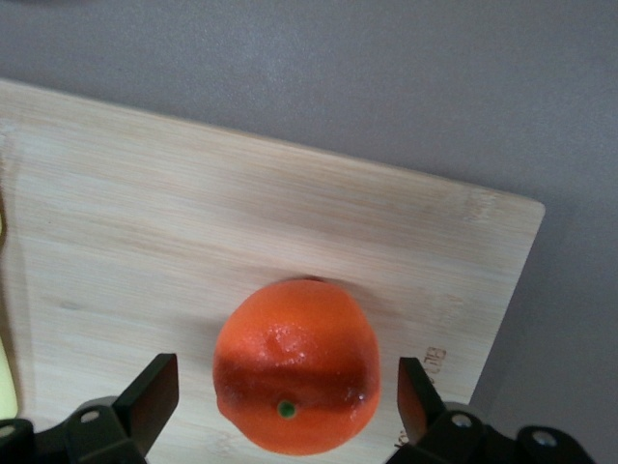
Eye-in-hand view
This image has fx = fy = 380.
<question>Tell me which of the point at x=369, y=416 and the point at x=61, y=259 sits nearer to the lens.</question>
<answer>point at x=369, y=416</answer>
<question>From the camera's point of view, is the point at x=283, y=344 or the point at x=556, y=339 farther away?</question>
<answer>point at x=556, y=339</answer>
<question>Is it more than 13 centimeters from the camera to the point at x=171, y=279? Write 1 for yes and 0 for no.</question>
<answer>1</answer>
